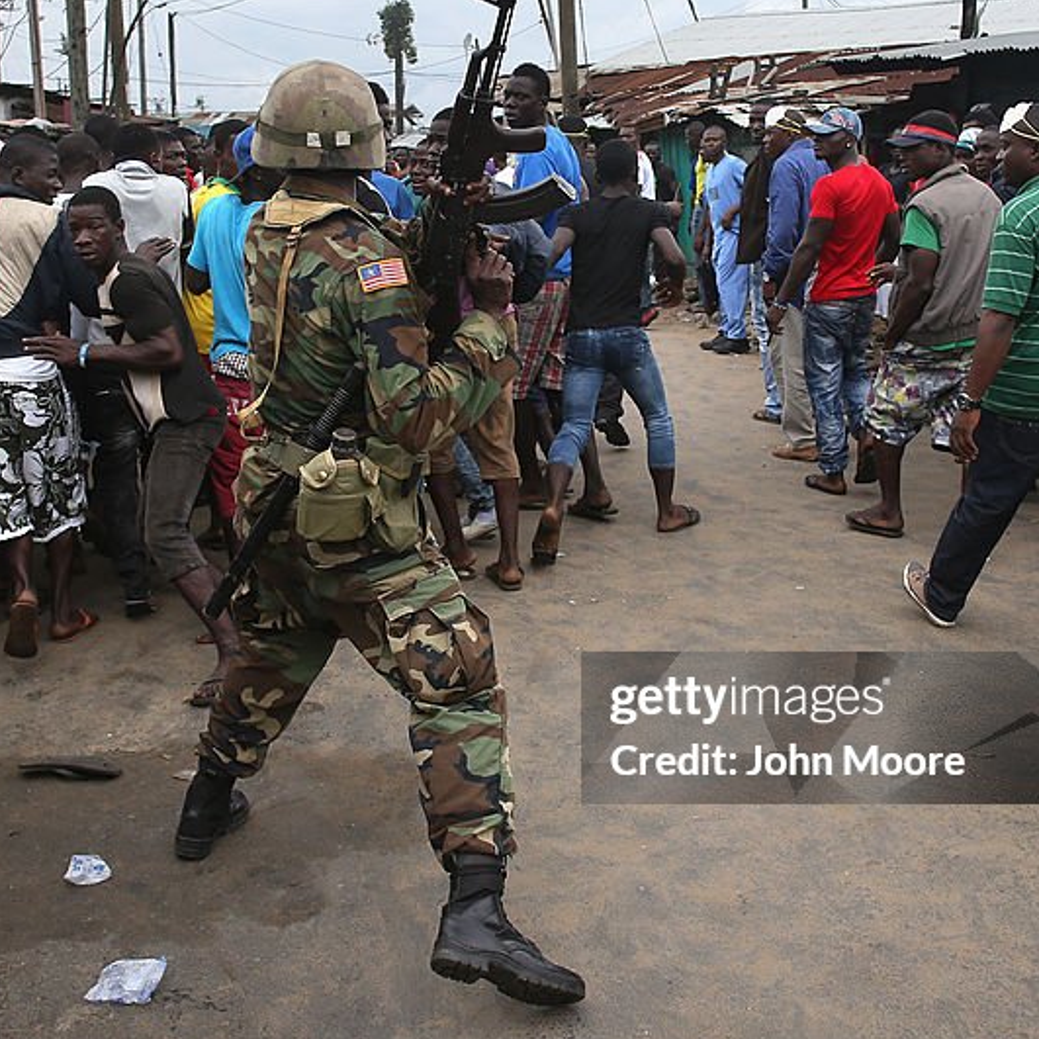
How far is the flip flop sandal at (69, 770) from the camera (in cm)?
409.8
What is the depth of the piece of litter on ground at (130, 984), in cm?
296.5
